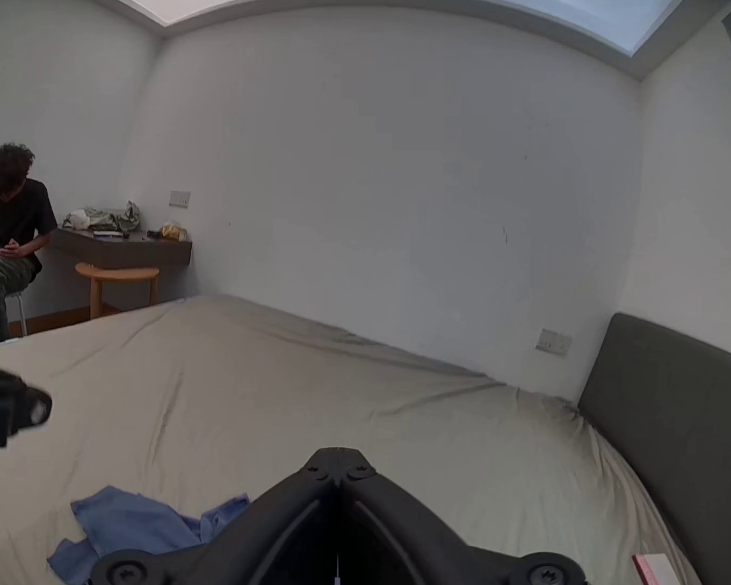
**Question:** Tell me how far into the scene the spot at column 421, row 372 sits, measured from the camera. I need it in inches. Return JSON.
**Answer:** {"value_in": 47.1}

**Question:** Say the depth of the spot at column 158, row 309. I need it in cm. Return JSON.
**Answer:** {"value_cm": 109.9}

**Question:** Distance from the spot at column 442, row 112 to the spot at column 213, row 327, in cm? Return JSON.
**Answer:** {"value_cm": 139.0}

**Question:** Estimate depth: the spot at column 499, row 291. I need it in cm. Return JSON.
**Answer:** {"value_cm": 130.1}

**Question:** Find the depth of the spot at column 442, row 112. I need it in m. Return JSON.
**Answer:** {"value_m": 1.270}

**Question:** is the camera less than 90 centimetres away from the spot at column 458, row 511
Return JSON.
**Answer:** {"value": true}

